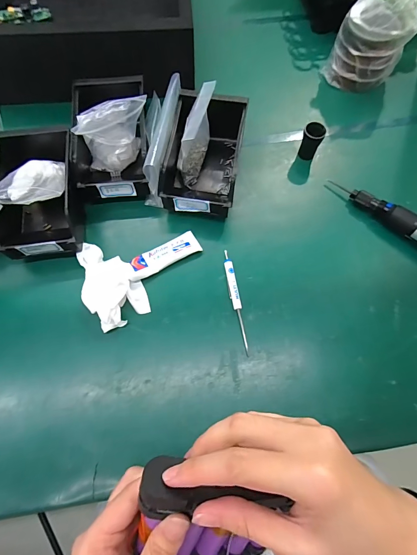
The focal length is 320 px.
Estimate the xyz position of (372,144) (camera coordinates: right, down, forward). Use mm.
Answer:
(283, -229, 550)

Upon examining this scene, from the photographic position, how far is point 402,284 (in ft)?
1.484

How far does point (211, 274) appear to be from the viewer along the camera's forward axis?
45.4cm

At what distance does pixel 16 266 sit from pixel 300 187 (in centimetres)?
46.0

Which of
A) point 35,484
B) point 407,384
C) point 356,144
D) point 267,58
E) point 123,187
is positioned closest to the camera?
point 35,484

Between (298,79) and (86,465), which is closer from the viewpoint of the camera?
(86,465)

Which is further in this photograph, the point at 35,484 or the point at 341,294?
the point at 341,294

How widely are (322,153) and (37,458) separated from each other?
598 millimetres

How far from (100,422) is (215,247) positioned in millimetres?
273

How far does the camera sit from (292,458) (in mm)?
173

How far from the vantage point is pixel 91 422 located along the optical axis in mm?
383

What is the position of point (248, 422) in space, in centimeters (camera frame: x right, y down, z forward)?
(2.5, 8.9, 19.6)

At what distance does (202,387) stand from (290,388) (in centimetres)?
11.1

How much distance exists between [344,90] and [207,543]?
68.7 centimetres

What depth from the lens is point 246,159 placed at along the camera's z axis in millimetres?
529

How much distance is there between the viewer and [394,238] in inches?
18.54

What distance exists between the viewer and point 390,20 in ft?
1.600

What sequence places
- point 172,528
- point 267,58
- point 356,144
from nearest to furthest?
point 172,528
point 356,144
point 267,58

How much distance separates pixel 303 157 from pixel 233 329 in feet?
1.039

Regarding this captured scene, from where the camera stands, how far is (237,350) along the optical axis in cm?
41.5

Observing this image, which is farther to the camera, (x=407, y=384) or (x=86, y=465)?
(x=407, y=384)

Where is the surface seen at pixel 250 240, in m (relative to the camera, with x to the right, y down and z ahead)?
(0.063, -0.055, 0.472)

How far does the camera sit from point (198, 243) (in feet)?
1.524
